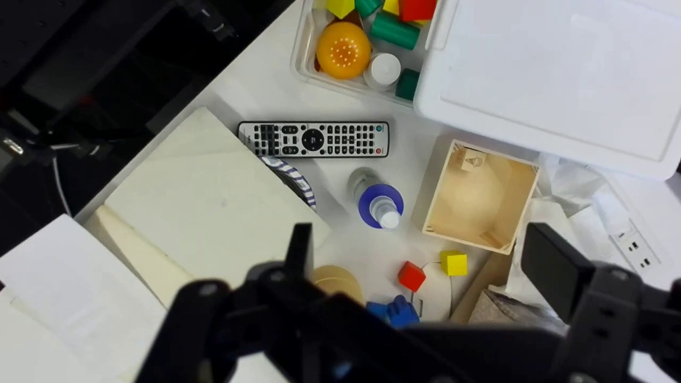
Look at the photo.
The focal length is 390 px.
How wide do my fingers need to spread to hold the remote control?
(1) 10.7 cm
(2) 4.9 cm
2
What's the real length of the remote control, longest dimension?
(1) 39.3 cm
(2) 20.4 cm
2
